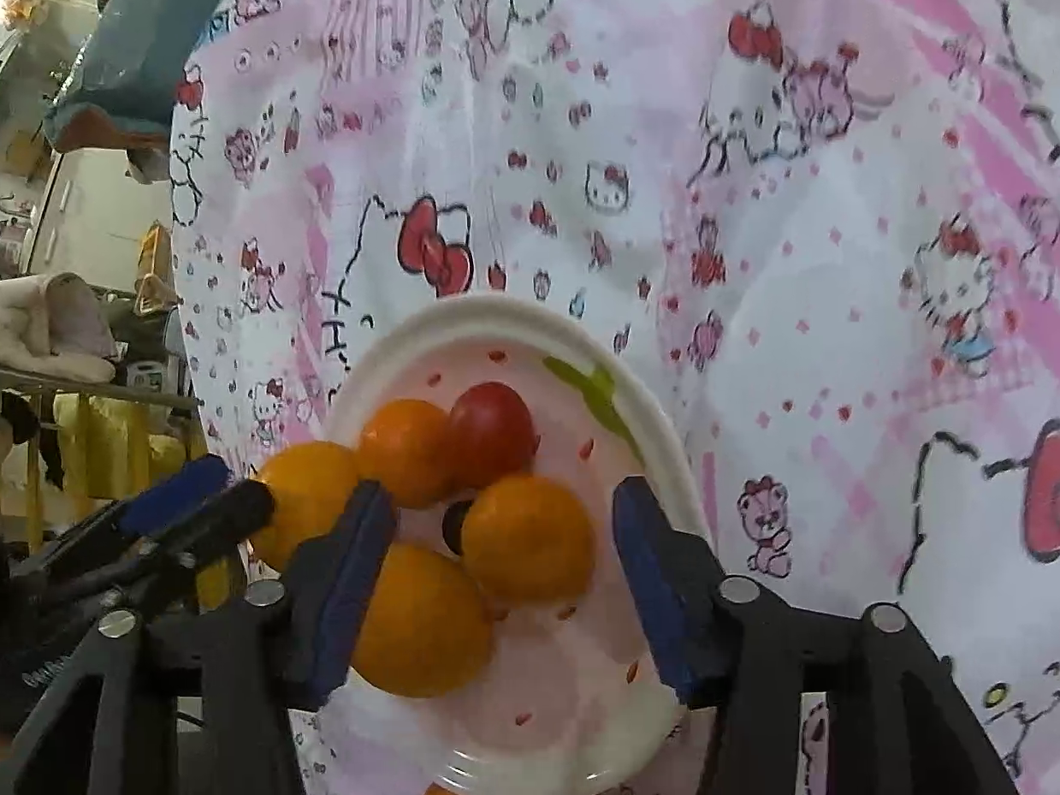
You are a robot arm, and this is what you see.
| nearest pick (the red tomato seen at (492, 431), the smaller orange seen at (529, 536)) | smaller orange |
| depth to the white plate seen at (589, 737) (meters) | 0.14 |
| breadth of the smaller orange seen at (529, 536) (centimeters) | 4 |
